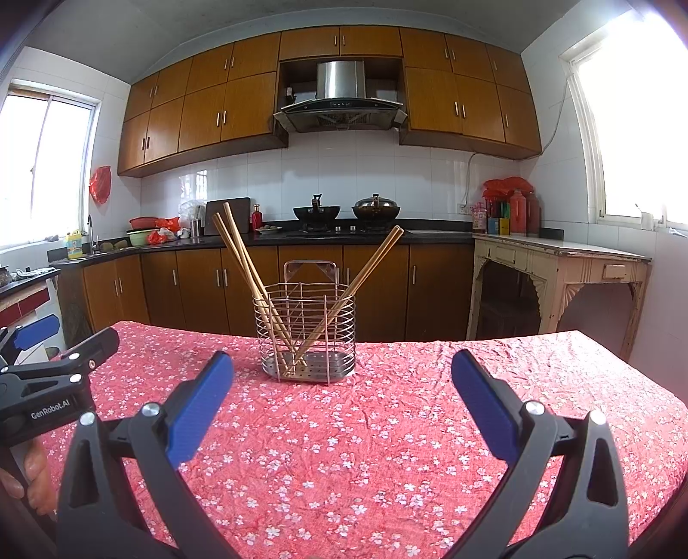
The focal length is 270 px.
Input: In terms of width, is the pot at pixel (376, 210) larger than 100 mm?
Output: Yep
Input: Which is true of the red flowered cloth at pixel (378, 462) compared with the pot at pixel (376, 210): it is farther from the camera, or it is closer to the camera?
Output: closer
Input: Please state how far the red flowered cloth at pixel (378, 462) has to travel left/right, up/down and forward/back, in directions relative to the camera, to get to the chopstick at pixel (397, 231). (Unit: millimeters) Positive means right and up and forward.
Output: 37, 250, 121
Input: To head to the pot at pixel (376, 210), should the red flowered cloth at pixel (378, 462) move down or up in the image?
Output: up
